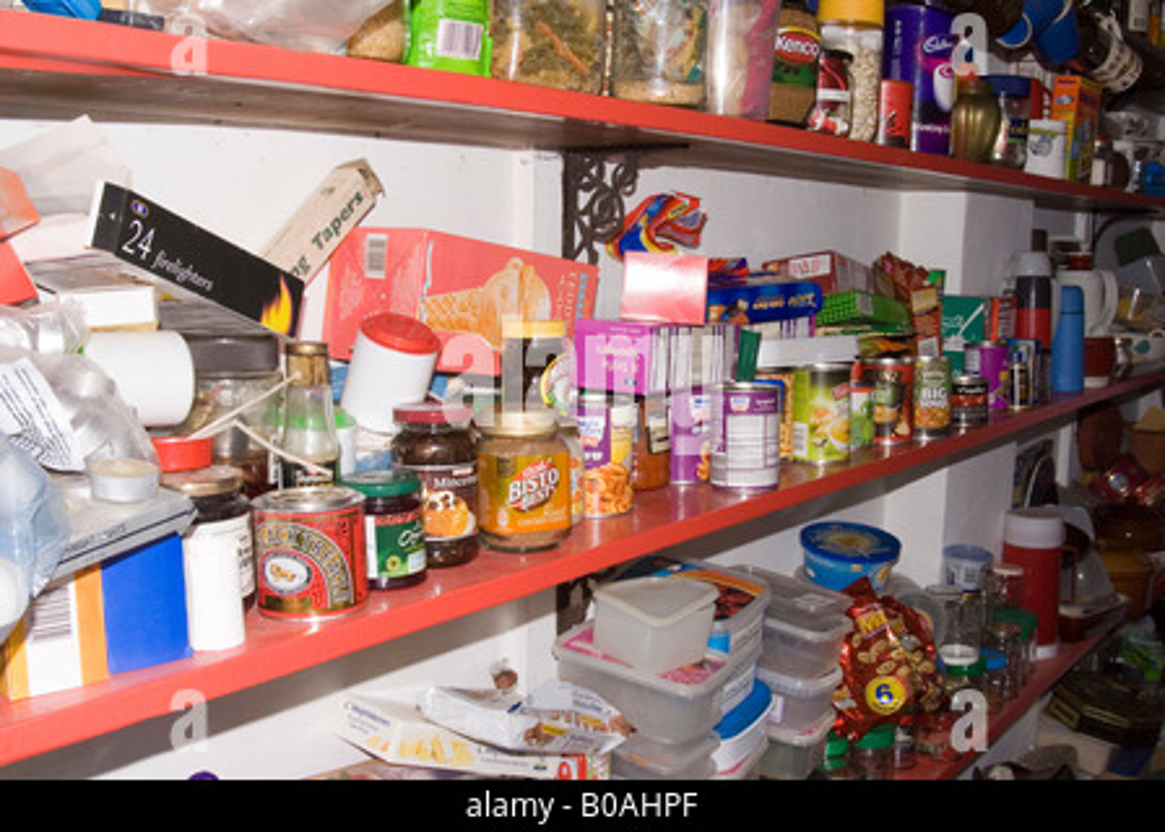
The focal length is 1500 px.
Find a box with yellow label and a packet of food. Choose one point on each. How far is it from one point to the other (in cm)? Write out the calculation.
Box with yellow label: pixel (451, 747), depth ≈ 130.2 cm
Packet of food: pixel (529, 718), depth ≈ 132.3 cm
Gap across the image ≈ 7.0 cm
Depth gap = 132.3 - 130.2 = 2.1 cm
Straight-line distance = sqrt(gap across the image^2 + depth gap^2) = sqrt(7.0^2 + 2.1^2) = 7.3 cm
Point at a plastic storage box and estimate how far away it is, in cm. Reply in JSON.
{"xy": [659, 692], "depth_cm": 146.1}
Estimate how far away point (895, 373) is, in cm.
167.9
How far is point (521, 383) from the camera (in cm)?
132.2
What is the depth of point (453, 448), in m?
1.174
